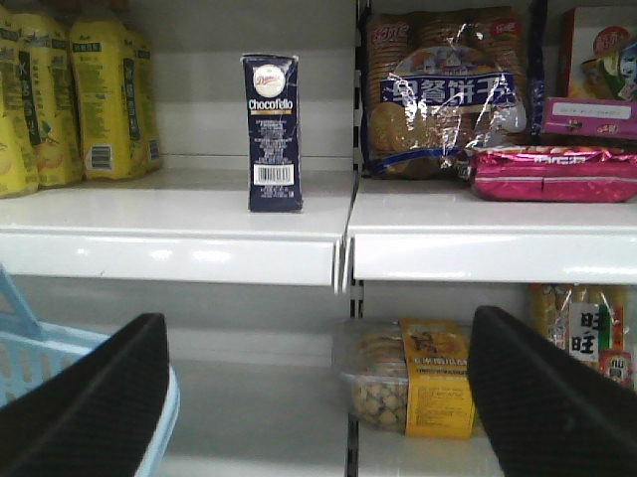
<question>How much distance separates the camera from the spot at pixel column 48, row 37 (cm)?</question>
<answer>48.8 cm</answer>
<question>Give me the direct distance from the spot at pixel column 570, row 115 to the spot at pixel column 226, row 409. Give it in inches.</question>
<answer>20.4 in</answer>
